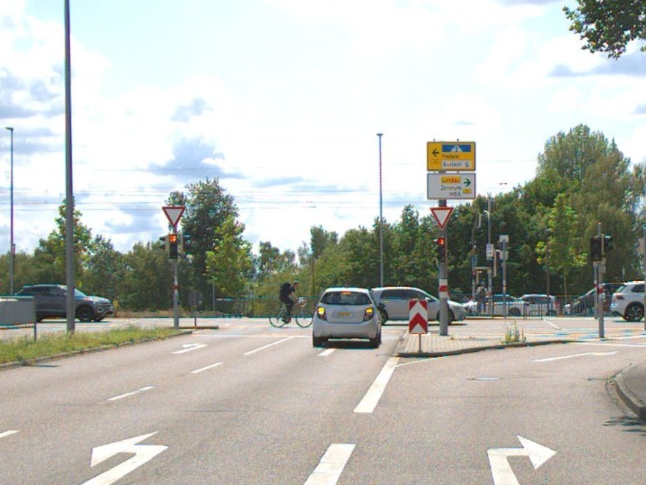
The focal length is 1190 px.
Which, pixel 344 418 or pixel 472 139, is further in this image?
pixel 472 139

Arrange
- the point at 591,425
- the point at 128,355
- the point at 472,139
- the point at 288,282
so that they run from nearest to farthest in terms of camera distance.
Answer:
1. the point at 591,425
2. the point at 128,355
3. the point at 472,139
4. the point at 288,282

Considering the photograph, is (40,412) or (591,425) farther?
(40,412)

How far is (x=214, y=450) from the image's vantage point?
440 inches

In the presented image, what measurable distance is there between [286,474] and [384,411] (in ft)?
16.8

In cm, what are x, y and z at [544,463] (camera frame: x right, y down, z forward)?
(198, 188, 1044)

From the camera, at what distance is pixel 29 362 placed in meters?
23.7

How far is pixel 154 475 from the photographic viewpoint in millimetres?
9699

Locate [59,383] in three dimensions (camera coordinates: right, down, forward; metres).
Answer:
(-4.09, 2.10, 19.09)

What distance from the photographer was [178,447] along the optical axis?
11396 millimetres

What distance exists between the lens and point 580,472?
32.0 ft

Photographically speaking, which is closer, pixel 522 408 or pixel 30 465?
pixel 30 465

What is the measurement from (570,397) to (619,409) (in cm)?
179

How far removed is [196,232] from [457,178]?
917 cm

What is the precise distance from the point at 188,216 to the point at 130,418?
27.9 m

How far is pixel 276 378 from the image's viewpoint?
65.9 feet

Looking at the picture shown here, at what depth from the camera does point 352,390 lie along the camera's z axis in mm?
18031

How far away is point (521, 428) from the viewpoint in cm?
1296

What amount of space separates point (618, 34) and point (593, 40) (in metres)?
0.60

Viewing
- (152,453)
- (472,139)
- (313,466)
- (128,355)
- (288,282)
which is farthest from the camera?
(288,282)

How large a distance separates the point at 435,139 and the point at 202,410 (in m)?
26.5

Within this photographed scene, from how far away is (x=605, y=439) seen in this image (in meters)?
12.0

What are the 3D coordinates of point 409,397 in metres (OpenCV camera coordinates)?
(1.23, 2.10, 16.77)
